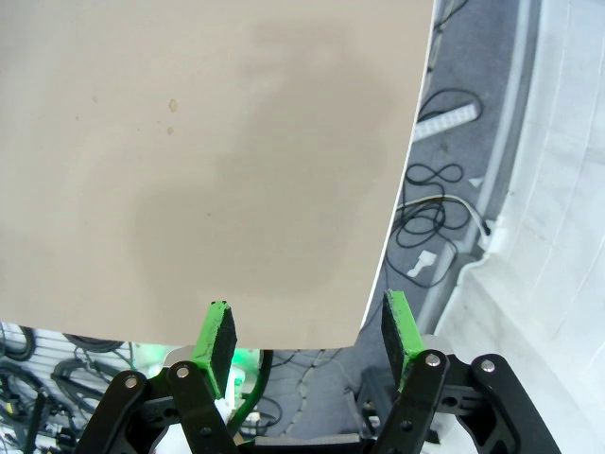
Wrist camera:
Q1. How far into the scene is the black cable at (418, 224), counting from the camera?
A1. 149.0 centimeters

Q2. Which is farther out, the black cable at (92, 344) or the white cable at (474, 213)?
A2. The white cable

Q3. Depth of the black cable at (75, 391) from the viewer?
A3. 56.8 centimeters

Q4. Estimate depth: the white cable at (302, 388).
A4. 178.2 centimeters

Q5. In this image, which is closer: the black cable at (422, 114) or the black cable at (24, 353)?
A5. The black cable at (24, 353)

